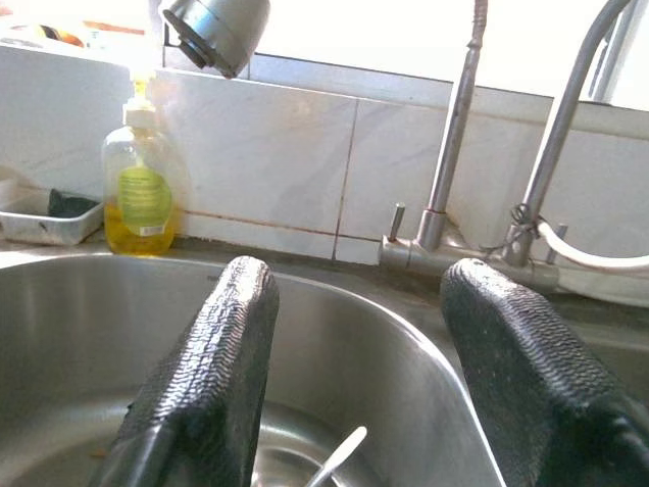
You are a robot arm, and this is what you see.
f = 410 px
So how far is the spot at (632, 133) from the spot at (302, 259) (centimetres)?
40.6 cm
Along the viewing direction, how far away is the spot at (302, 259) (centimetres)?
48.1 cm
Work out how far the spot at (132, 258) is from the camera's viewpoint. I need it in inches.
16.9 in
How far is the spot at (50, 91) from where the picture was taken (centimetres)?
44.4 cm
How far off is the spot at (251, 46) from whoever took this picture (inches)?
8.9 in
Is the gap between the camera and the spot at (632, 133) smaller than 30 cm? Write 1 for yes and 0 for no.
0
